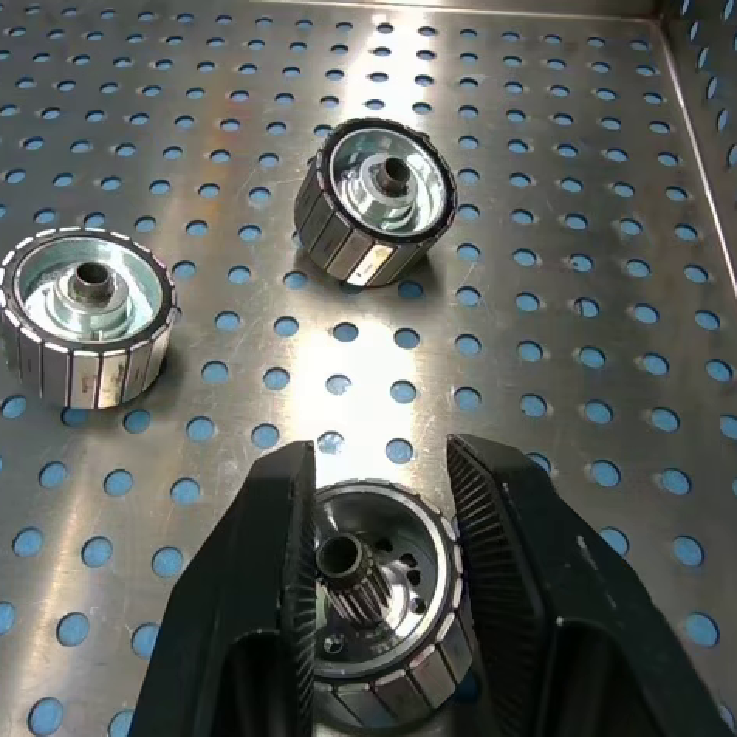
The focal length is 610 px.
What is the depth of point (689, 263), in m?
0.17
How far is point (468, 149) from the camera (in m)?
0.20
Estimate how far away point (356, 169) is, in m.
0.16
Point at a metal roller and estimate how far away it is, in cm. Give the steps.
Location: (84, 294)
Opposite edges: (85, 228), (85, 407)
Span in the image = 407 - 228 = 179 px
True span: about 4.1 cm
Depth = focal length * true span / span in the image = 610 * 4.1 / 179 = 14.0 cm
